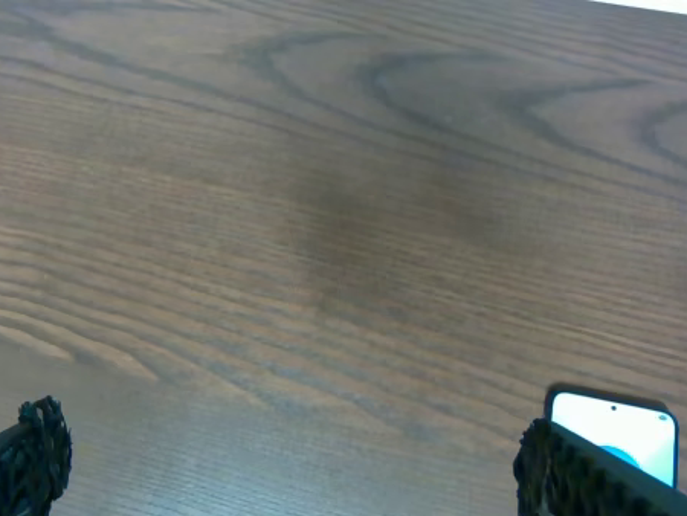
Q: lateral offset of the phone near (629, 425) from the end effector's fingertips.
Right by 8.0 in.
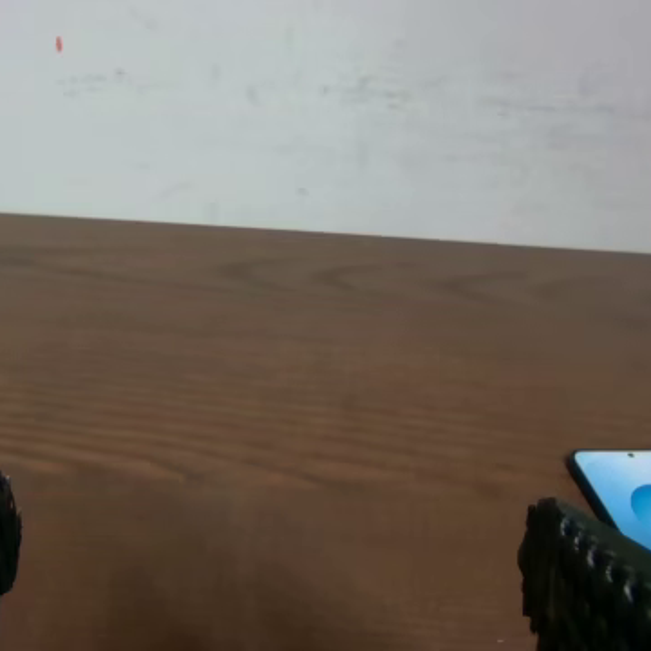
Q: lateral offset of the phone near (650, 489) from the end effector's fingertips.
Right by 8.3 in.
